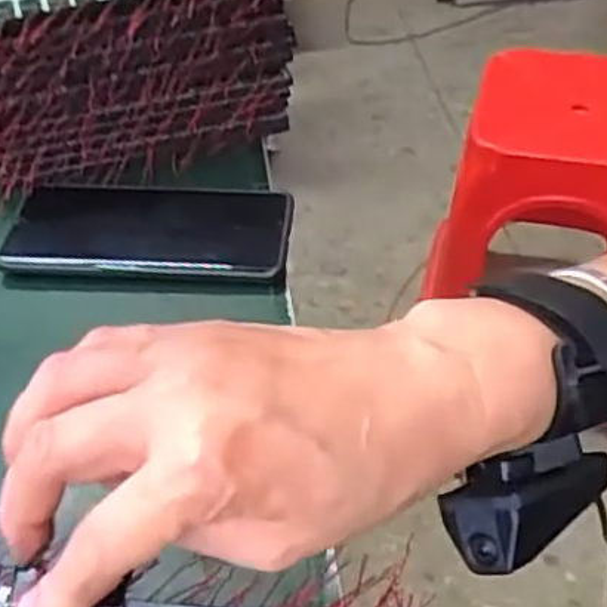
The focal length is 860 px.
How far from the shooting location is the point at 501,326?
0.930 feet

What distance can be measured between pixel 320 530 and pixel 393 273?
121.5cm

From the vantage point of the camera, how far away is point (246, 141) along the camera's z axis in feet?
1.808

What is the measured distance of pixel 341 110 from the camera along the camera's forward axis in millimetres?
1830

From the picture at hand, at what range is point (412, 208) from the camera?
168.9 cm

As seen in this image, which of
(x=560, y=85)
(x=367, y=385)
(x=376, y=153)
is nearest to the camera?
(x=367, y=385)

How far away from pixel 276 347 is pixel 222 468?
47 mm

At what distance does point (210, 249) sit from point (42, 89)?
146 mm

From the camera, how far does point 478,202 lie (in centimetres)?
115.1

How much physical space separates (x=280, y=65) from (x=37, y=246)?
0.655ft

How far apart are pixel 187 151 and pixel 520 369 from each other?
0.335 metres

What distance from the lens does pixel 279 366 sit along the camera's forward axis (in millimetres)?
258

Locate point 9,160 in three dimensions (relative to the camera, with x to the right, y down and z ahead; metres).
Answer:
(-0.184, -0.089, 0.534)

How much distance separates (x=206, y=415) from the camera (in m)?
0.238

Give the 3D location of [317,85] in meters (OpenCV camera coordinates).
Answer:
(0.030, -0.466, 1.834)

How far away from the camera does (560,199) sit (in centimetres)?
109.0

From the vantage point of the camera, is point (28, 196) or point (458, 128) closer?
point (28, 196)

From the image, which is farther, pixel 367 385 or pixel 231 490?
pixel 367 385

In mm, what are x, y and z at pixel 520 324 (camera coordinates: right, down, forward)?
(71, 7, 283)

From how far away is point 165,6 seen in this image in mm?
501

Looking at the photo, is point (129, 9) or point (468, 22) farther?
point (468, 22)

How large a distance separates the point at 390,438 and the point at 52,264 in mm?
282

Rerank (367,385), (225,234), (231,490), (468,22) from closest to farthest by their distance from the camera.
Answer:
1. (231,490)
2. (367,385)
3. (225,234)
4. (468,22)
